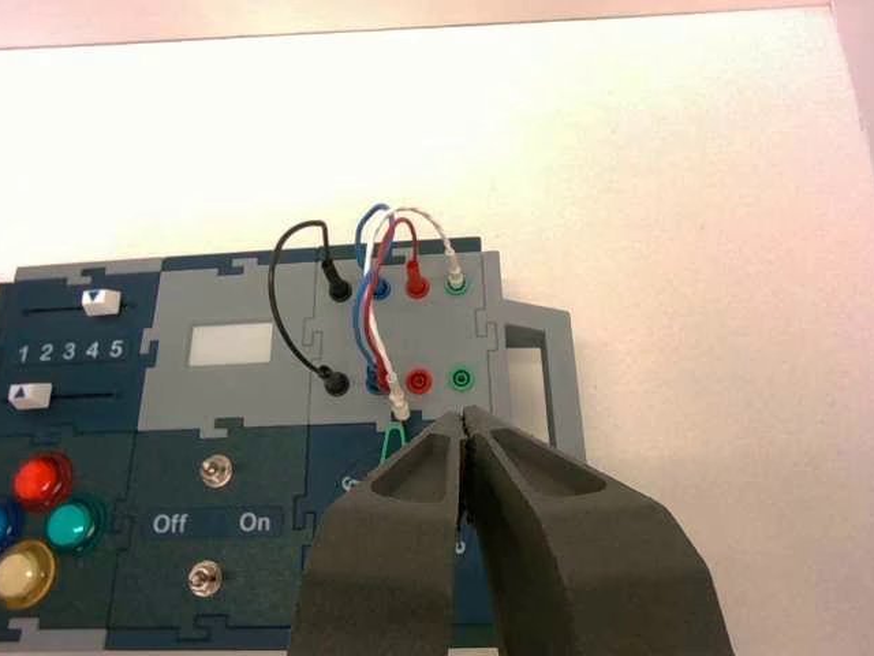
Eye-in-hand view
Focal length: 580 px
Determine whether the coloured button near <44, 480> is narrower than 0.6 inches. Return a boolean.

False

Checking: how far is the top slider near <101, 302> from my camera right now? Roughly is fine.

Around 13 inches.

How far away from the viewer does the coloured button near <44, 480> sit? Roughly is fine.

Maybe 12 inches.

